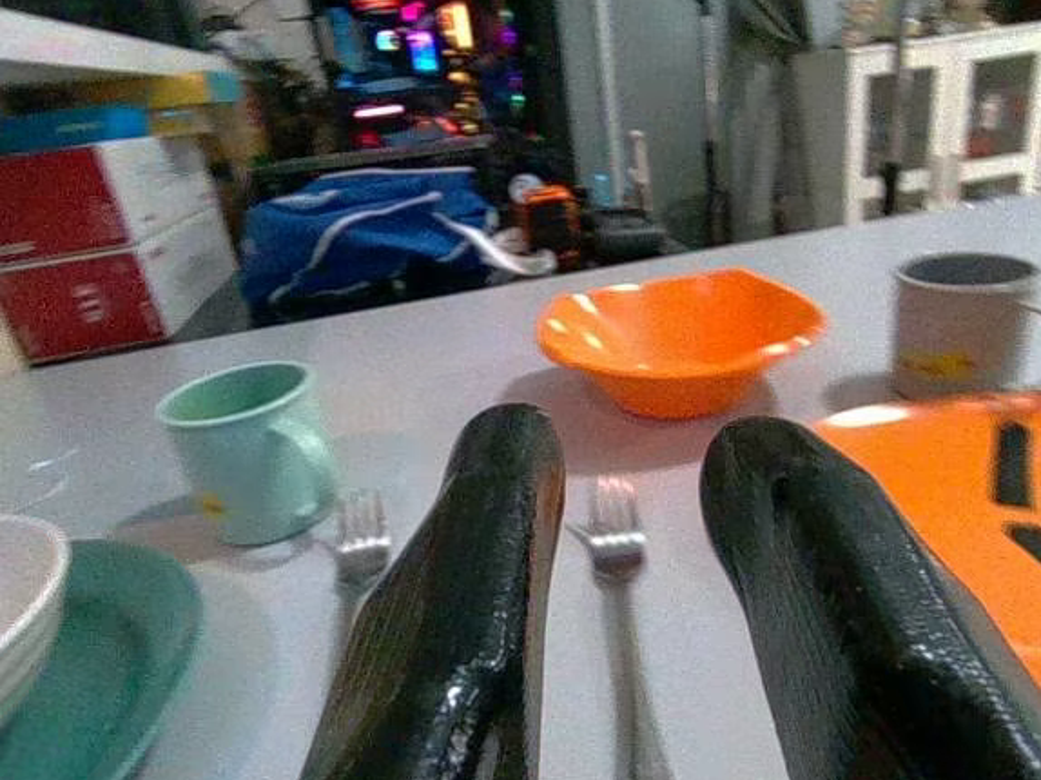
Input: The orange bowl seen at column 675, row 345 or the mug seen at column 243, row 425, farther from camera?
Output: orange bowl
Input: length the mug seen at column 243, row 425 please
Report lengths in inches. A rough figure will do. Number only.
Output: 4
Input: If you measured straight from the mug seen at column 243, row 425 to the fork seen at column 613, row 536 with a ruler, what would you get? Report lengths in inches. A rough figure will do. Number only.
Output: 7
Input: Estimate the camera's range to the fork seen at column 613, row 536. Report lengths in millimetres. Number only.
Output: 348
